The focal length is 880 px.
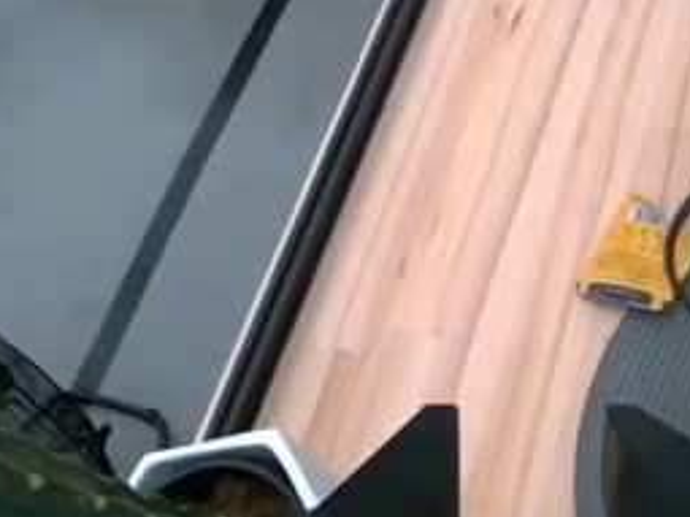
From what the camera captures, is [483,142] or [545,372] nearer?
[545,372]

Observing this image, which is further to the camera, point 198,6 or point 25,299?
point 198,6

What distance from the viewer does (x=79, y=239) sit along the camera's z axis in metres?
2.12

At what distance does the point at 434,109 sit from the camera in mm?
652

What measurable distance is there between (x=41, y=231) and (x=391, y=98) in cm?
169.9

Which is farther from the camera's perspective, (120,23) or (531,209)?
(120,23)

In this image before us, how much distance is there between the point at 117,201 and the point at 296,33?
580 mm

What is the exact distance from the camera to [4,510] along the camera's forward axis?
0.26 meters

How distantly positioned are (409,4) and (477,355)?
313 millimetres

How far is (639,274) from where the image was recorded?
498mm

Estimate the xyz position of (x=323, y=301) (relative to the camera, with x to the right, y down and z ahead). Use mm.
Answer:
(-13, 30, 609)

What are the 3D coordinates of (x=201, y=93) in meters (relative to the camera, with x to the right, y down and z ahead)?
(-0.339, -0.397, 2.198)

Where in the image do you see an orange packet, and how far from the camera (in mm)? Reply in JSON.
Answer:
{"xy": [634, 247], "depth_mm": 508}

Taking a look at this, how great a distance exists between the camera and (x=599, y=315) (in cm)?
51.1

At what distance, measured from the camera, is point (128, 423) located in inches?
69.10

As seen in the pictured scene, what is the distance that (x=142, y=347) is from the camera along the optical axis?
73.49 inches

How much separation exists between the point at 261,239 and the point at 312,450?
1.33 metres

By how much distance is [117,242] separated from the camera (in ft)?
6.76
